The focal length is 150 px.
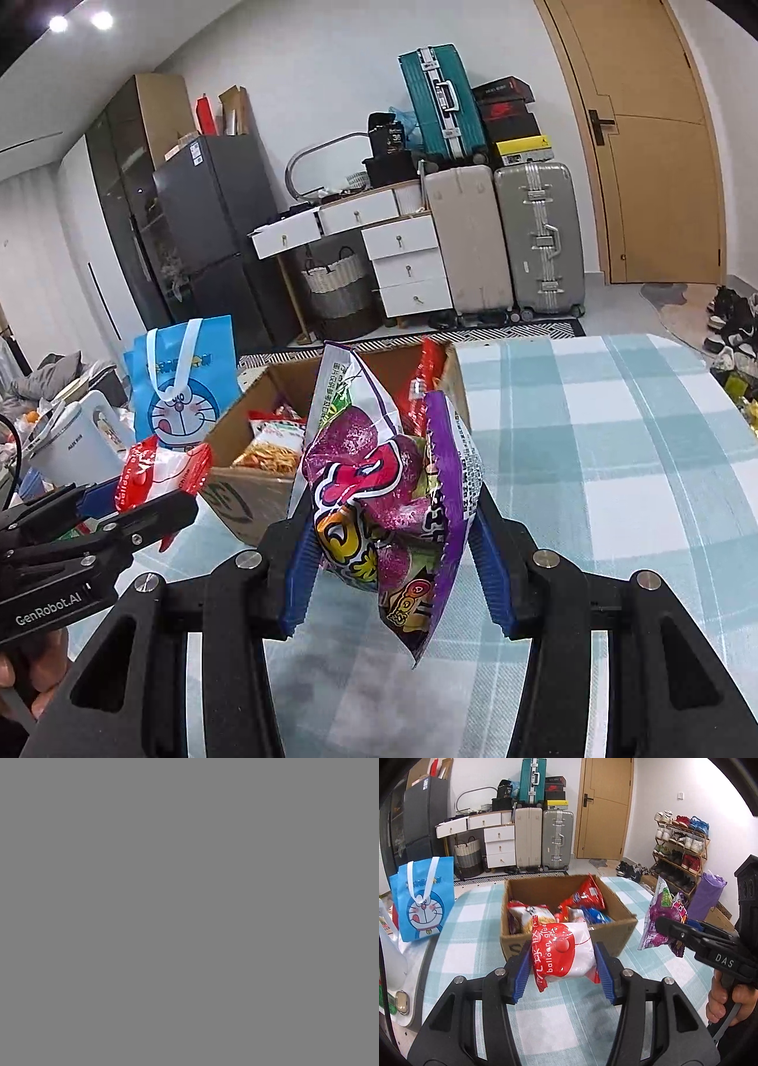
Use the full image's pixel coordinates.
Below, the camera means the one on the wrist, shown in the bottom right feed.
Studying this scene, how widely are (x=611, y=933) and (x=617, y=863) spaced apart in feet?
8.45

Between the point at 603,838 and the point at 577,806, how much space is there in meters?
0.74

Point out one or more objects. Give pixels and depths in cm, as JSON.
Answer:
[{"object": "red-and-white packet", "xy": [564, 950], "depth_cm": 10.4}, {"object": "cardboard box", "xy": [623, 931], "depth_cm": 21.4}]

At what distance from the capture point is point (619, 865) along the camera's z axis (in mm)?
2113

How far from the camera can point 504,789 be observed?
112.3cm

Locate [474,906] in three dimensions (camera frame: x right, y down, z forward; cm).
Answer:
(-27.5, -0.4, 39.0)

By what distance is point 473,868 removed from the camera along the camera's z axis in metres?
1.53

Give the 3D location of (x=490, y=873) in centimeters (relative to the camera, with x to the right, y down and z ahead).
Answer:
(-94.8, -44.2, 167.7)

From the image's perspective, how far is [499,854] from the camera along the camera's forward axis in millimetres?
1543

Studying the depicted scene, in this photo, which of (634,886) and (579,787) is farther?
(579,787)

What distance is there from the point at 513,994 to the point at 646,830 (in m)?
2.76

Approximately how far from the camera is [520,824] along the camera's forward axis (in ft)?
4.56

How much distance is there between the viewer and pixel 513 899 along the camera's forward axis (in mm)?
309

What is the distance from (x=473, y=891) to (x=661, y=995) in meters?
0.57

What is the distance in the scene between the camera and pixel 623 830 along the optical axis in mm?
2331

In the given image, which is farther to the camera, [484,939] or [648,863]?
[648,863]

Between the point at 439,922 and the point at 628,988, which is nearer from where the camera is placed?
the point at 628,988

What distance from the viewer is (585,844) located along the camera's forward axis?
2301 mm
